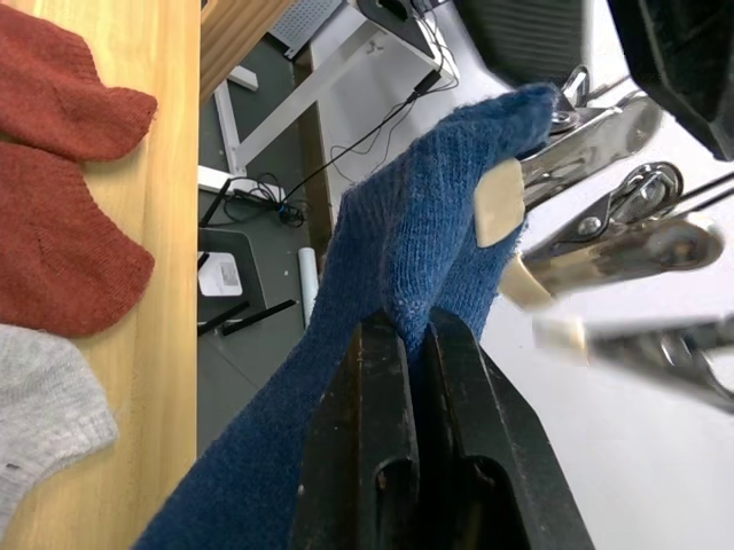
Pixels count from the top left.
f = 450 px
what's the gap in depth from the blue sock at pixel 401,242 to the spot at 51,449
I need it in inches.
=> Around 3.6 in
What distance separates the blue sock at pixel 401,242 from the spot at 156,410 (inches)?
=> Around 7.5 in
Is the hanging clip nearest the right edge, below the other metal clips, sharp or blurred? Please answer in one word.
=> Blurred
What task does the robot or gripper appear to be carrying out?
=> It appears to be hanging a sock from a metal clip.
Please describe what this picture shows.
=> A dark gripper holds a blue knitted sock beside several hanging metal clips, while two red socks and a light grey one lie on a wooden surface to the left.
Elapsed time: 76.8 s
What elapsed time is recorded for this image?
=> The recorded elapsed time is 76.8 seconds.
